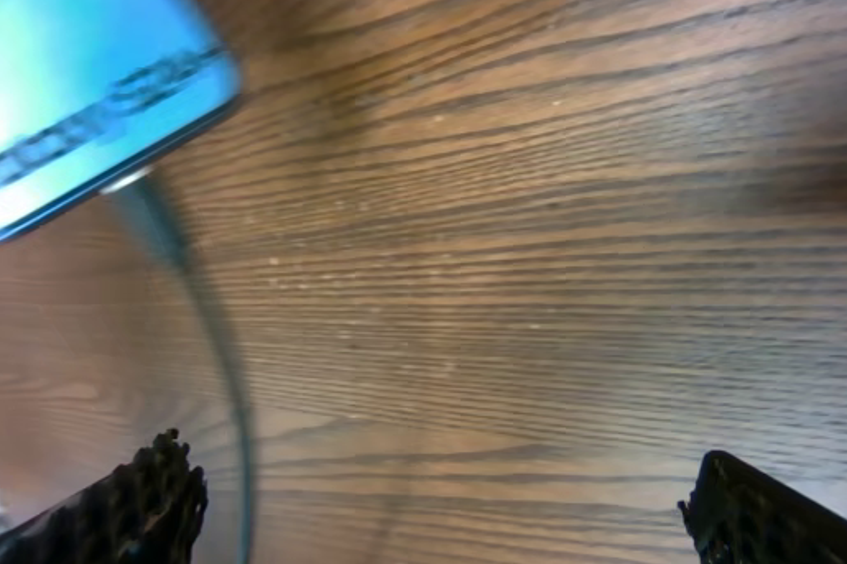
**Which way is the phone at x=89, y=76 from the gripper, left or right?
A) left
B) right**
A) left

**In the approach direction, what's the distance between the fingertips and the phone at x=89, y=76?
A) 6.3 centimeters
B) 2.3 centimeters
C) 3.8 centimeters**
A) 6.3 centimeters

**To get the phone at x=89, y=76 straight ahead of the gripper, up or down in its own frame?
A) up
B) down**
A) up

